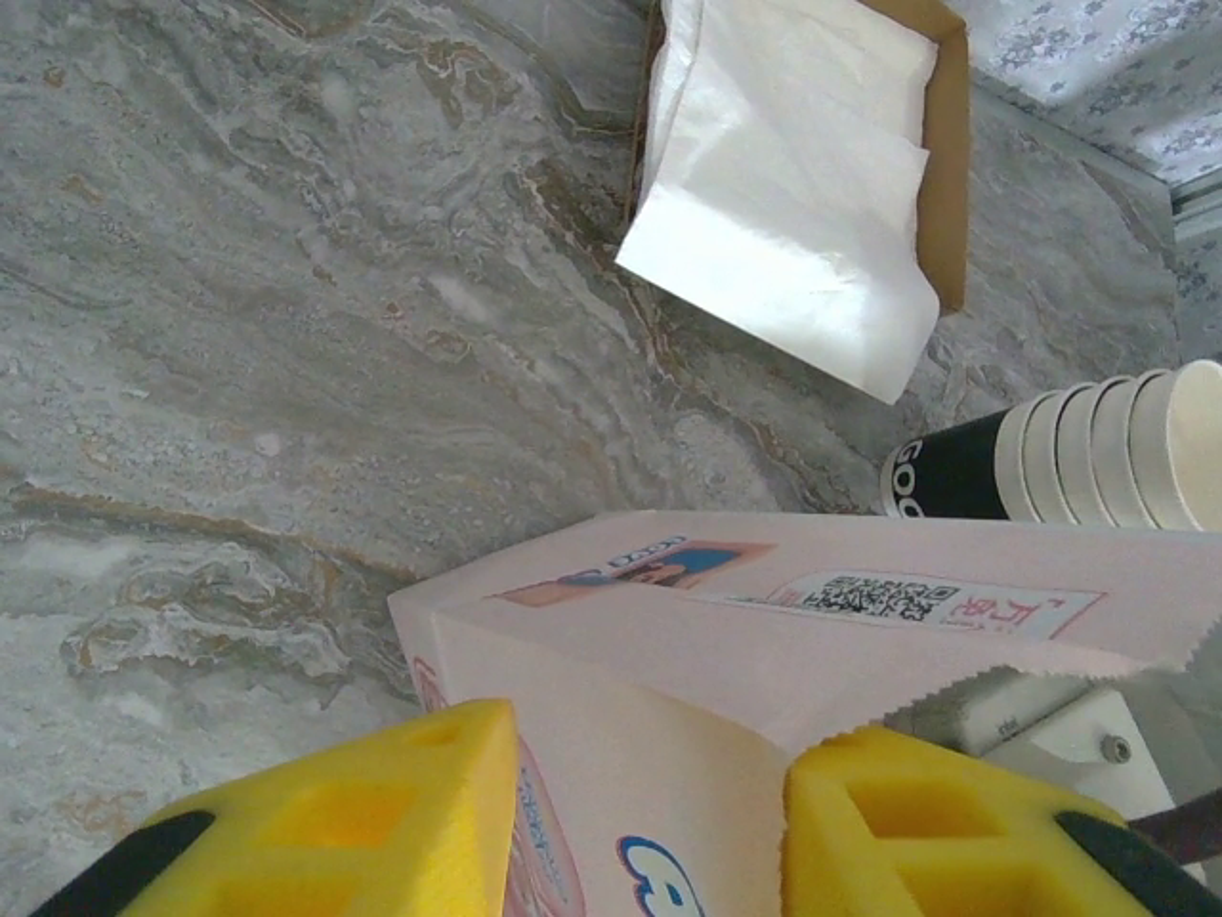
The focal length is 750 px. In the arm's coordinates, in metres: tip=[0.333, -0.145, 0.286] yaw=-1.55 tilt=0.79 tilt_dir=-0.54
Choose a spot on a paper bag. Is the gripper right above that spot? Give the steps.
Paper bag: pixel (673, 654)
Spot straight below the gripper: (341, 645)
Offset right in the image: about 0.016 m
Offset up in the image: about 0.010 m
Image right, in the arm's axes = (cos(yaw), sin(yaw)) = (cos(-1.55), sin(-1.55)) = (0.021, -1.000)
Image up, in the arm's axes = (-sin(yaw), cos(yaw)) = (1.000, 0.021)
Move = offset right * image right + offset up * image up = 0.016 * (0.021, -1.000) + 0.010 * (1.000, 0.021) = (0.010, -0.016) m
New position = tip + move = (0.333, -0.145) + (0.010, -0.016) = (0.343, -0.161) m
Distance to move = sqrt(0.010^2 + (-0.016)^2) = 0.019 m
Lined up (within 0.02 m)? 0.019 < 0.02, so yes
